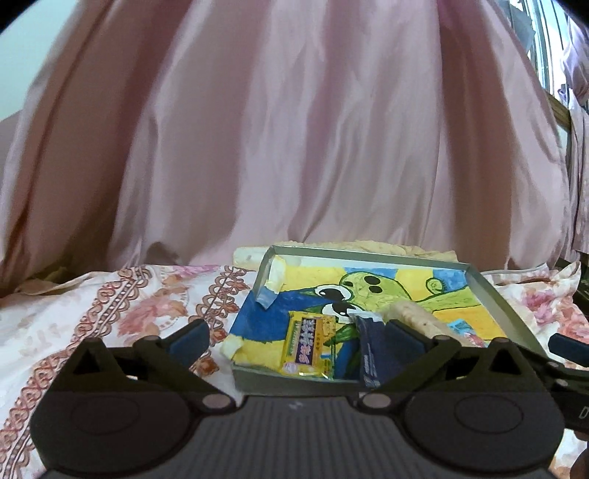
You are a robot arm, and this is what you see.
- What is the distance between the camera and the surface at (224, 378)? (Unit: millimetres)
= 230
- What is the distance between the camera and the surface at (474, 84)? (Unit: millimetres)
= 380
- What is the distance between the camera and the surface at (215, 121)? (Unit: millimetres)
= 388
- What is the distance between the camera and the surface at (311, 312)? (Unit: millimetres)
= 335
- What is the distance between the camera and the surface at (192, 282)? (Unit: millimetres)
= 353
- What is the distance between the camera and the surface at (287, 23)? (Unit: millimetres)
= 371
